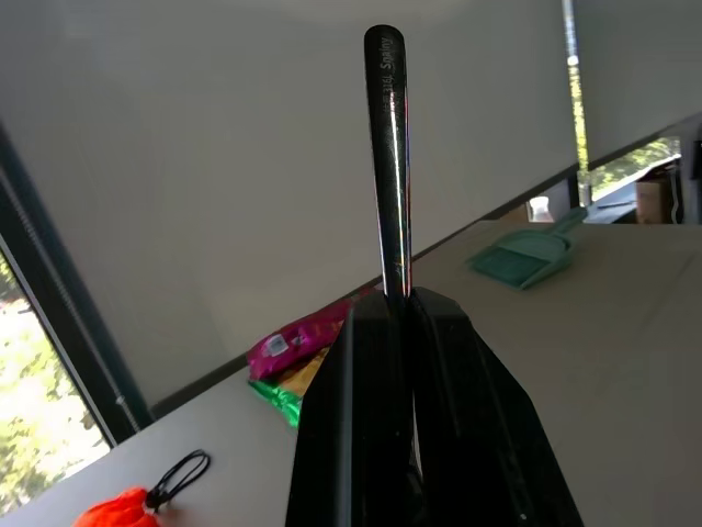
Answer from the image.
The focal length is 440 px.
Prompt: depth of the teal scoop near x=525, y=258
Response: Around 0.667 m.

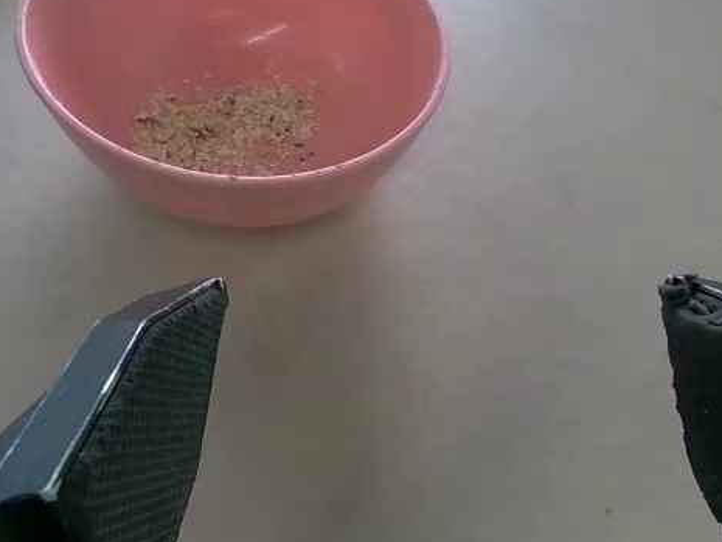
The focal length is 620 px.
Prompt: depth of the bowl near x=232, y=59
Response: Around 0.242 m.

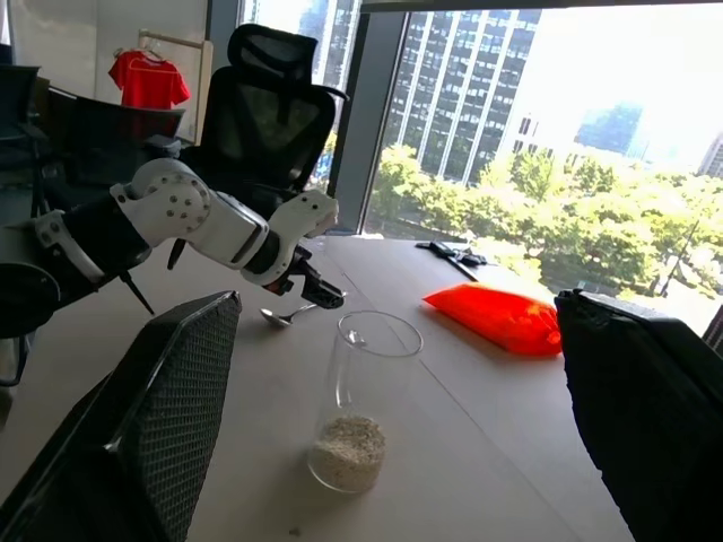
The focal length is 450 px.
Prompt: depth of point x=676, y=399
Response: Around 0.062 m.

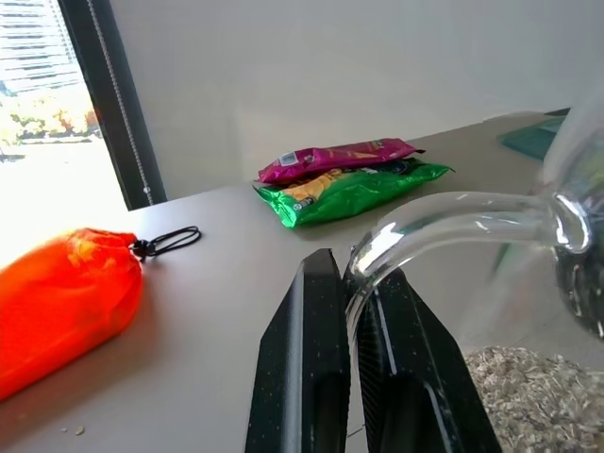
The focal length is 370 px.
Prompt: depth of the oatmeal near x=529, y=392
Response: Around 0.159 m.

